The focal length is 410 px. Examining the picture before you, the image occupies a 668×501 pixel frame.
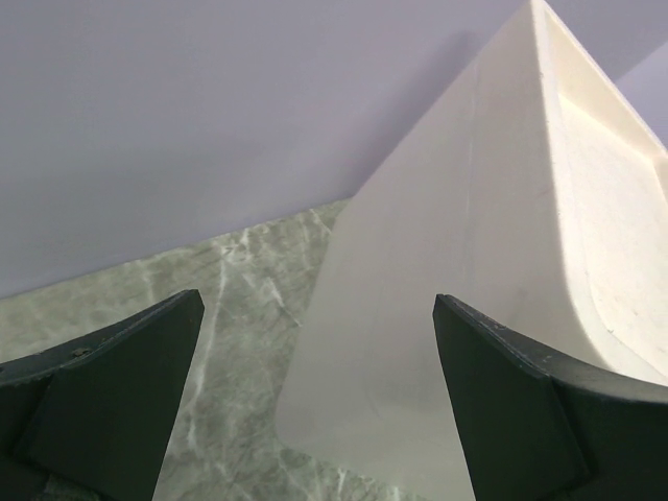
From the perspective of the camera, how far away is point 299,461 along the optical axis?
0.336 meters

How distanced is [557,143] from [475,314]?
9.9 cm

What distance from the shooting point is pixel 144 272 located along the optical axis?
35.0 cm

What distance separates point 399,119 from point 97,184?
0.893 ft

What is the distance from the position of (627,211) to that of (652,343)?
0.330ft

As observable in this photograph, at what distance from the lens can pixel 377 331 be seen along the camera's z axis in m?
0.239

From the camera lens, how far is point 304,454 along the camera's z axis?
0.341 m

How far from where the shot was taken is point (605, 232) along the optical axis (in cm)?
24.5

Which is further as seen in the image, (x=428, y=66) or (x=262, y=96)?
(x=428, y=66)

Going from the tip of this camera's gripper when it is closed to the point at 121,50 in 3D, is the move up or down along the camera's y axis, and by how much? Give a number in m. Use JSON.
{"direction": "up", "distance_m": 0.113}

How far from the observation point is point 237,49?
225 mm

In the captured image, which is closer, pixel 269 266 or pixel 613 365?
pixel 613 365

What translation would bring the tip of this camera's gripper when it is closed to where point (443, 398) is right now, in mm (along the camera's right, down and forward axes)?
(53, 44, 24)

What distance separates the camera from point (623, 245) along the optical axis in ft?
0.818

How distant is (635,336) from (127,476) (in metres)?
0.235

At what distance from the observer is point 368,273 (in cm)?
29.4

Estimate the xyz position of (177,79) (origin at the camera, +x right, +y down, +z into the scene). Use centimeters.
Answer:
(-8.5, -9.5, 22.2)

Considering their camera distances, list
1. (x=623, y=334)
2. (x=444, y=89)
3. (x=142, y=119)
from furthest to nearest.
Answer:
(x=444, y=89) → (x=142, y=119) → (x=623, y=334)

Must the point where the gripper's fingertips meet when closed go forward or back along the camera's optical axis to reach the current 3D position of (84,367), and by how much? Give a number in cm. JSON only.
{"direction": "back", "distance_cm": 6.9}

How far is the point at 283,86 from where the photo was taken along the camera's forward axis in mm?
272

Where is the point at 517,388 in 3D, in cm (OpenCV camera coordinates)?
(3.8, 2.8, 8.3)

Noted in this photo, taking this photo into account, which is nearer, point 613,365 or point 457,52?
point 613,365

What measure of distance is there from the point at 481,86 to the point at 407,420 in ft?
0.671

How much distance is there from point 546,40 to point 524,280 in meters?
0.165

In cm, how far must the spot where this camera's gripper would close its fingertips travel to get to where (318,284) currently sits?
26.5

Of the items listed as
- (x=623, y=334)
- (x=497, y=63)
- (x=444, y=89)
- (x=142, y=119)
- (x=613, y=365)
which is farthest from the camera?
(x=444, y=89)

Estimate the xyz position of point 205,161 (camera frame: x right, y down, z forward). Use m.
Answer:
(-0.092, -0.067, 0.295)
